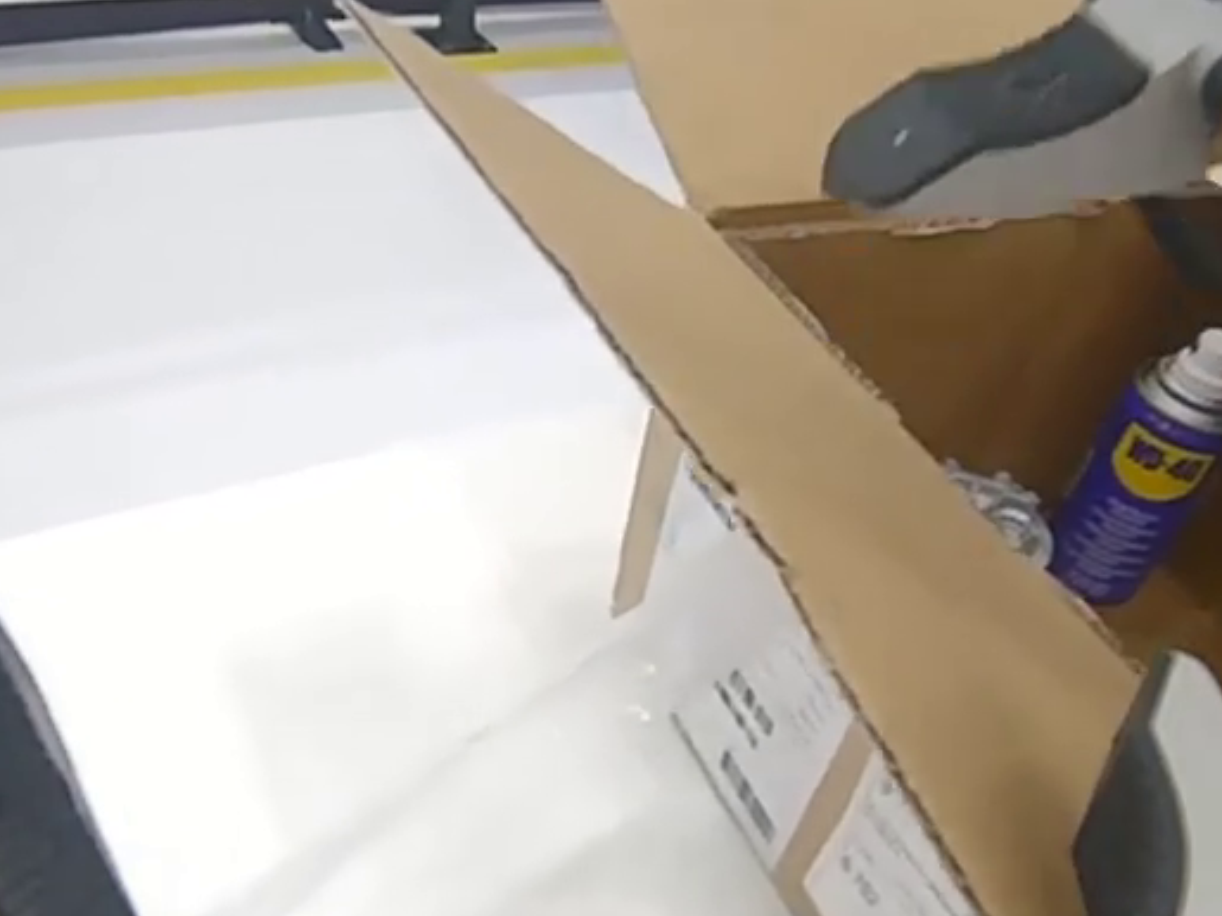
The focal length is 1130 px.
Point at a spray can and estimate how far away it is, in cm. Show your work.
Location: (1159, 444)
Endpoints: (1098, 430), (1200, 491)
Span in pixels = √((1200 - 1098)² + (491 - 430)²) = 119 px
True span ≈ 4.3 cm
Depth = focal length × true span / span in pixels = 1130 × 4.3 / 119 = 40.8 cm
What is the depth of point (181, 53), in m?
2.23
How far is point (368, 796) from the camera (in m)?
0.36
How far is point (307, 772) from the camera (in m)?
0.36
